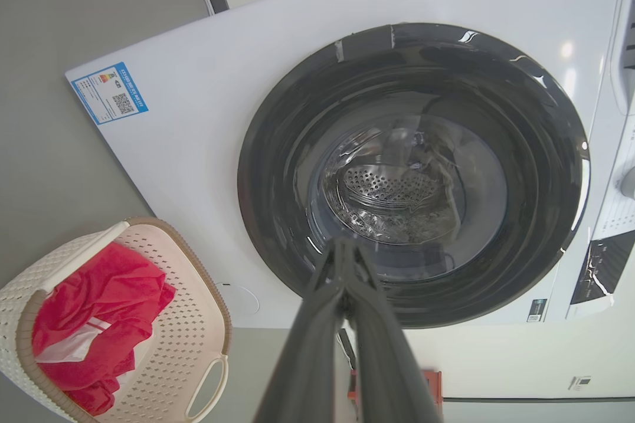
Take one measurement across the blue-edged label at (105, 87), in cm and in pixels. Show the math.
Real size ≈ 6.5 cm
Edges: (99, 71), (118, 118)
Size in the image = √((118 − 99)² + (118 − 71)²) = 51 px
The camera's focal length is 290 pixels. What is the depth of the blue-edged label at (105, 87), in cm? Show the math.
Distance = focal length × real size / size in the image = 290 × 6.5 / 51 = 37.0 cm
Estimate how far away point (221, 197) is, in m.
0.463
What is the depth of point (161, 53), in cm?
35.0
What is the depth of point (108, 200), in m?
0.455
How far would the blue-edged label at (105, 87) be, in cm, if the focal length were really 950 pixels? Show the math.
Distance = focal length × real size / size in the image = 950 × 6.5 / 51 = 121.1 cm
